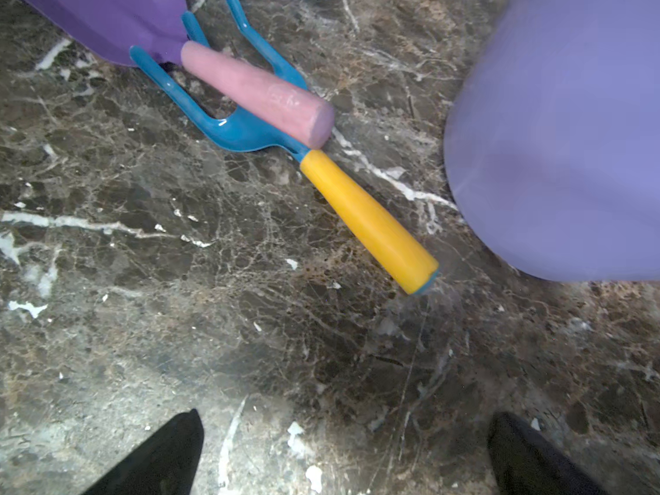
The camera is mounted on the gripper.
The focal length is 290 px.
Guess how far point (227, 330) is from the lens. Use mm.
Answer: 172 millimeters.
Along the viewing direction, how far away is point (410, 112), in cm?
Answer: 21.2 centimeters.
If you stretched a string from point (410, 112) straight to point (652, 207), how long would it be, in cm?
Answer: 15.0 centimeters.
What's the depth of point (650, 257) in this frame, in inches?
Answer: 4.3 inches.
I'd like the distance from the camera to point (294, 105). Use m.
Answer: 0.162 meters.
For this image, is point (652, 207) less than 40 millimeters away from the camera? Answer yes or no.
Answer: No.
